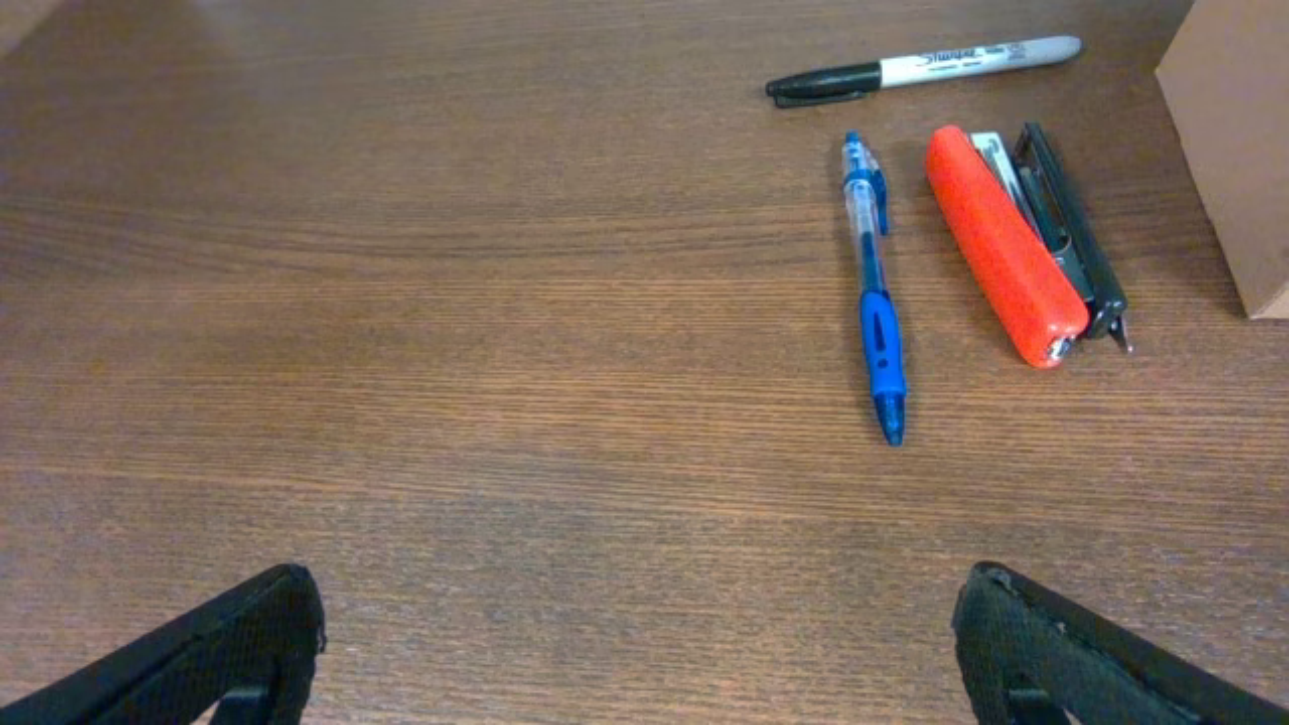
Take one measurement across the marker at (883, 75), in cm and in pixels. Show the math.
True span ≈ 13.6 cm
Endpoints: (770, 95), (1080, 43)
Span in pixels = √((1080 − 770)² + (95 − 43)²) = 314 px
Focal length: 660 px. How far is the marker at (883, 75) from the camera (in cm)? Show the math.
Distance = focal length × true span ÷ span in pixels = 660 × 13.6 ÷ 314 = 28.6 cm
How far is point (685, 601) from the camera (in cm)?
19.4
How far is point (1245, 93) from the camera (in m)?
0.225
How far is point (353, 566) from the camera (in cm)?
21.6
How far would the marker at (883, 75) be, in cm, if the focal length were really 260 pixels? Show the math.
Distance = focal length × true span ÷ span in pixels = 260 × 13.6 ÷ 314 = 11.3 cm
